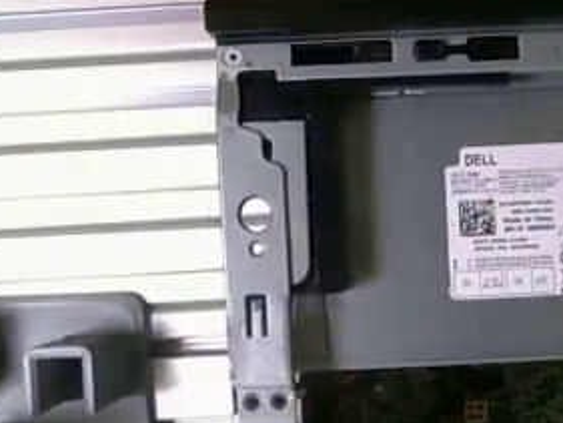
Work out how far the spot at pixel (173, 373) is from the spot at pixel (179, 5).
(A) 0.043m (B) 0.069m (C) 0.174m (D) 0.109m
C
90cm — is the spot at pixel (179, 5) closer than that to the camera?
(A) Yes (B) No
A
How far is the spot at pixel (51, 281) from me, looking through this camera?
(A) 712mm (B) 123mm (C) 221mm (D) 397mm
D
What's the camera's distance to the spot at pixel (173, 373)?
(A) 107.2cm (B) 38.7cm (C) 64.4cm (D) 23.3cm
B
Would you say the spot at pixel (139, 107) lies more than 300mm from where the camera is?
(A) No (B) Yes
B
